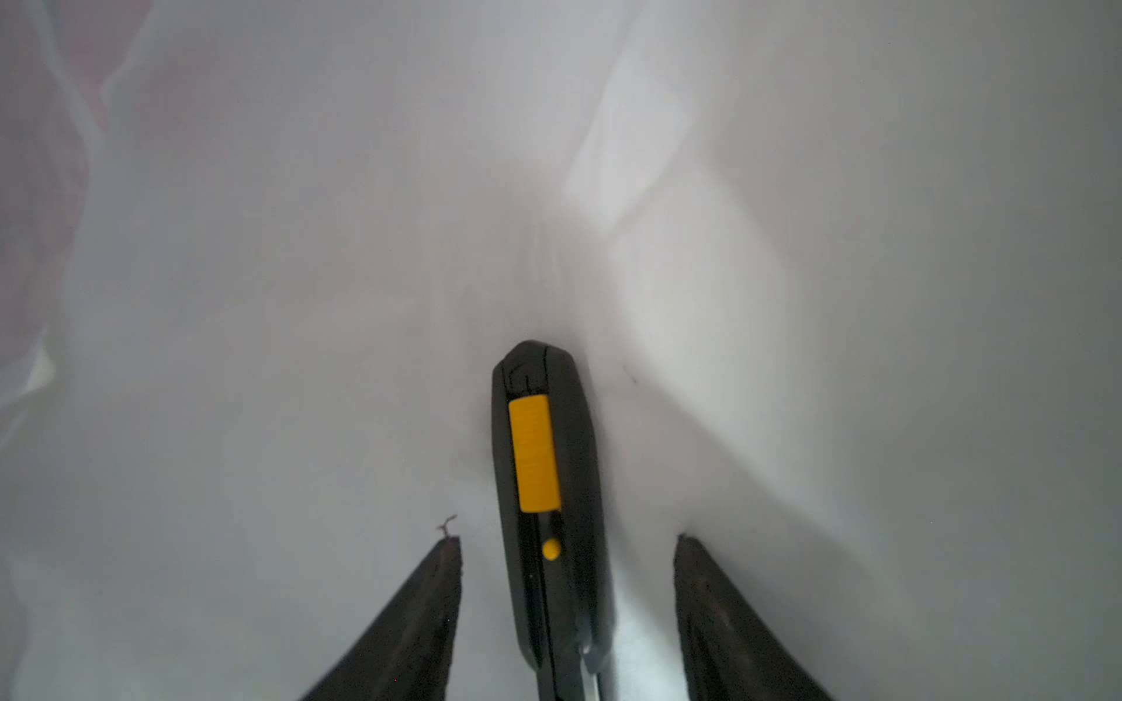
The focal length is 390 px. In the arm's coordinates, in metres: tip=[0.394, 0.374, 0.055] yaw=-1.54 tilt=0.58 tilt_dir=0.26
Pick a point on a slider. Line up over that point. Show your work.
Slider: at (533, 451)
Where the gripper would land: (573, 537)
Offset right in the image ~ -0.011 m
Offset up in the image ~ 0.023 m
Image right, in the arm's axes = (cos(yaw), sin(yaw)) = (cos(-1.54), sin(-1.54)) = (0.031, -1.000)
Image up, in the arm's axes = (-sin(yaw), cos(yaw)) = (1.000, 0.031)
Move = offset right * image right + offset up * image up = -0.011 * (0.031, -1.000) + 0.023 * (1.000, 0.031) = (0.023, 0.012) m
Goal = tip + move = (0.394, 0.374) + (0.023, 0.012) = (0.417, 0.386) m
Distance to move = sqrt(0.023**2 + 0.012**2) = 0.026 m
Lined up before moving (within 0.02 m)? 0.026 >= 0.02, so no
